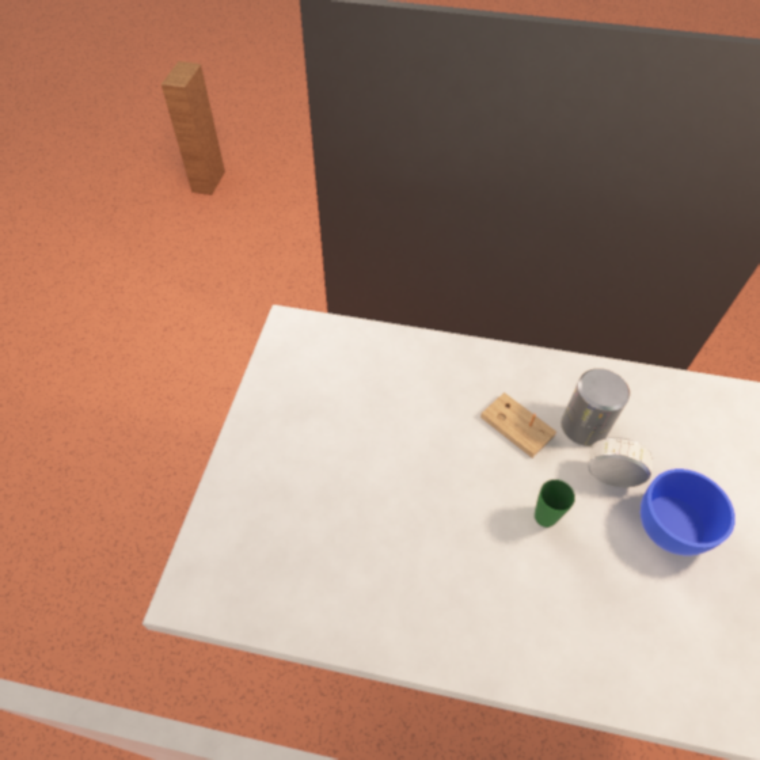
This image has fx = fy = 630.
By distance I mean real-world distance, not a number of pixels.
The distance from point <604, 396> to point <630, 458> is 9 centimetres.
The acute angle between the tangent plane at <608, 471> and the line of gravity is 0 degrees.
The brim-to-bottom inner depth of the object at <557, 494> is 7 centimetres.
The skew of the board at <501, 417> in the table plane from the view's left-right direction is 45 degrees.
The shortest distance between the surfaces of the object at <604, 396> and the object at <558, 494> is 11 centimetres.
